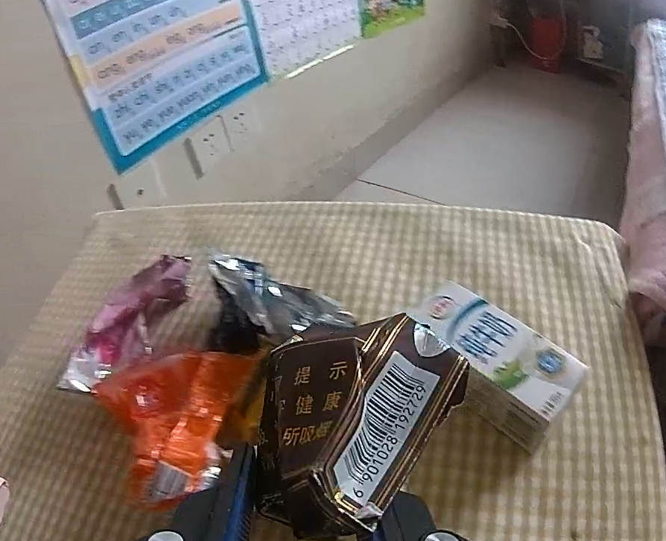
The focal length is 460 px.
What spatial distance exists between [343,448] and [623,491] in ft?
0.772

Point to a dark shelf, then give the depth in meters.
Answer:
(560, 1), 1.724 meters

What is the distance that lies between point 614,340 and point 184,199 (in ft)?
2.497

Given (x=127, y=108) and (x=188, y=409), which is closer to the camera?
(x=188, y=409)

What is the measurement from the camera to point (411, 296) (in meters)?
0.342

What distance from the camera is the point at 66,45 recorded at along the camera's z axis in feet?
1.775

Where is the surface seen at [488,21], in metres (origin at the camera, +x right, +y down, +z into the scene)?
(0.721, -1.172, 1.813)

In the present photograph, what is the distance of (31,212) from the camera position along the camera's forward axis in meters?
0.585

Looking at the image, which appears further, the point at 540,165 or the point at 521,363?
the point at 540,165

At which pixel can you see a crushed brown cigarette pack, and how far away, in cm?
(359,418), 8.9 cm

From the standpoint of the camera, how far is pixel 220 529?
2.94 inches

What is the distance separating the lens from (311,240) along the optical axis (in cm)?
40.4

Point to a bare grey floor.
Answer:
[486,142]

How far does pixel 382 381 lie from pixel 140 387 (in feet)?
0.714

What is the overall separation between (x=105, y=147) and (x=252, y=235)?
419mm

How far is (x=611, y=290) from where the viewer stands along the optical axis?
0.324 meters

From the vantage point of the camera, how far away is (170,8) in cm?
66.4

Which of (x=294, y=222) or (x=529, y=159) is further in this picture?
(x=529, y=159)

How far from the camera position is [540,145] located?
4.593ft

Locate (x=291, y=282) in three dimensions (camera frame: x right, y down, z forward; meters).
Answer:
(-0.033, 0.009, 0.371)
